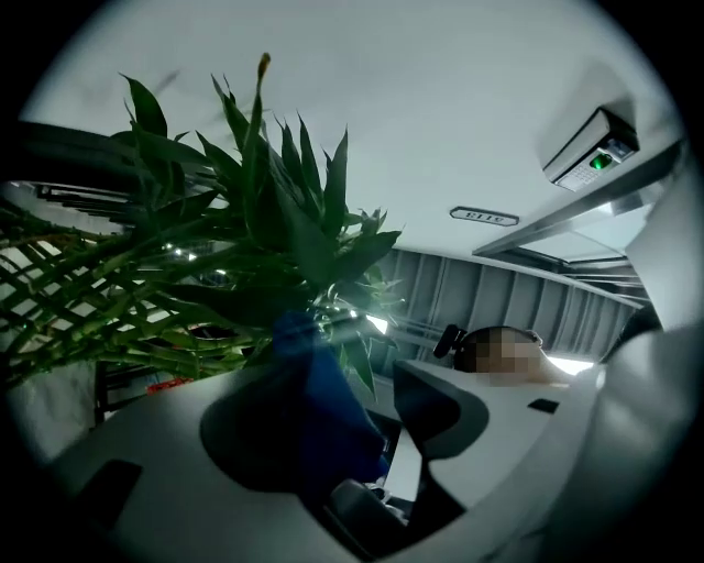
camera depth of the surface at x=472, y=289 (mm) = 1750
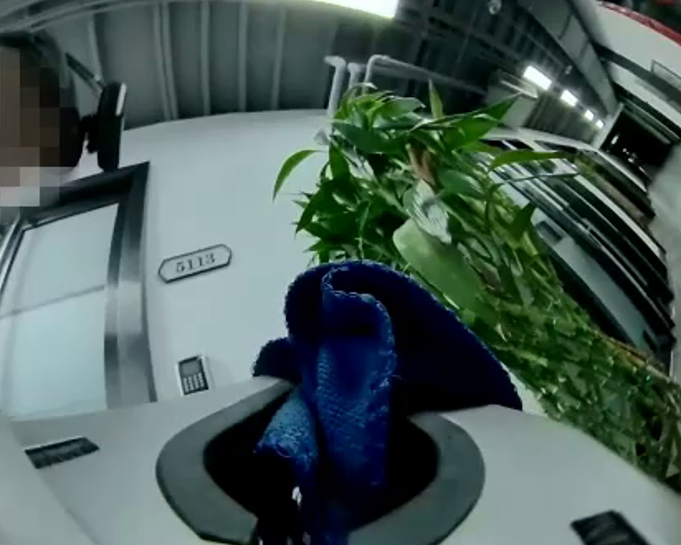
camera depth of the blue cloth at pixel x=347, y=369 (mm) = 83
